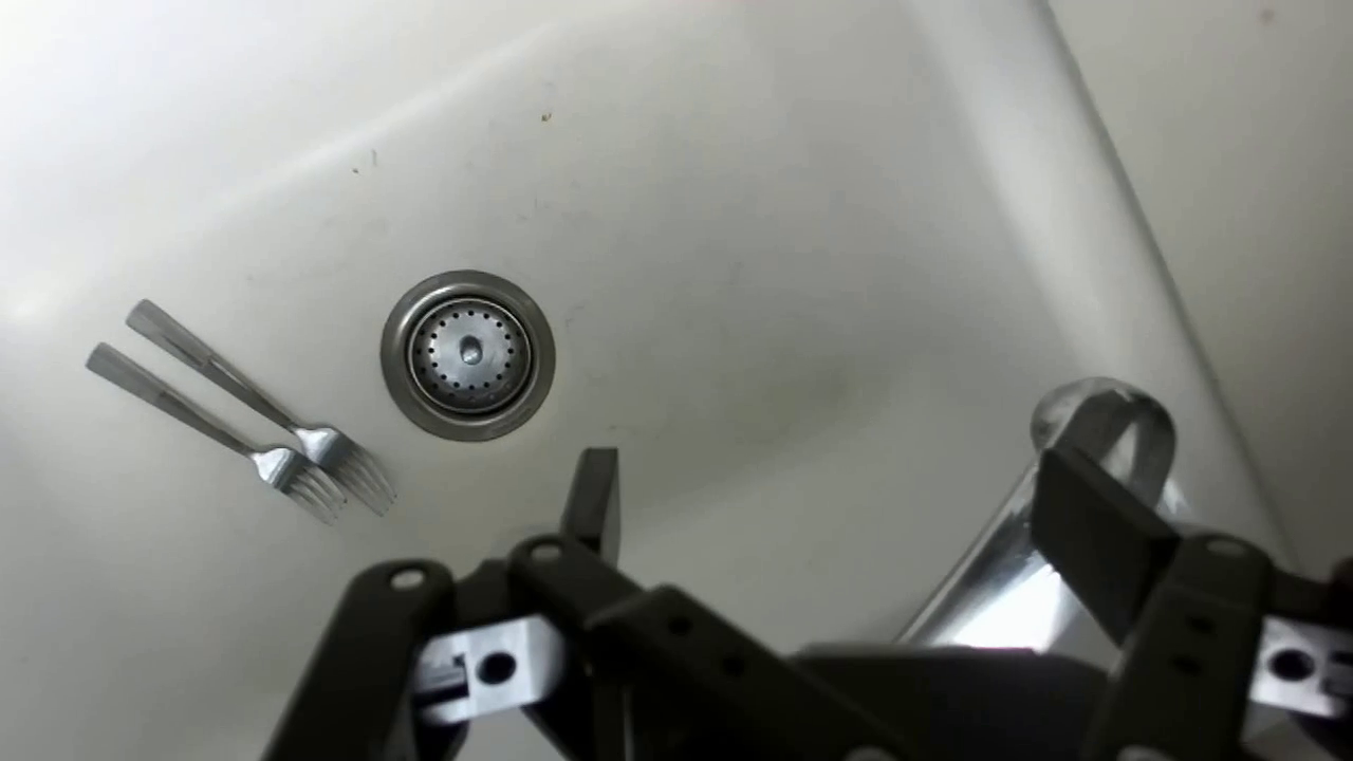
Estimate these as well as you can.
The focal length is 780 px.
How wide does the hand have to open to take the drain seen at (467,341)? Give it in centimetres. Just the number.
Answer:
11.3
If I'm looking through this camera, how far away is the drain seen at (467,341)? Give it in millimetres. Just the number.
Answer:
518
